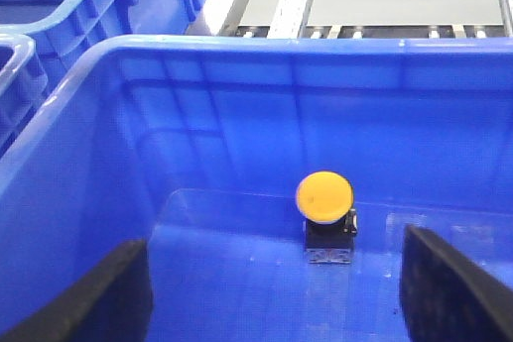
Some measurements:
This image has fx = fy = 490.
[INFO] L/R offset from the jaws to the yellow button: right by 35 millimetres
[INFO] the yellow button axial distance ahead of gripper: 196 millimetres
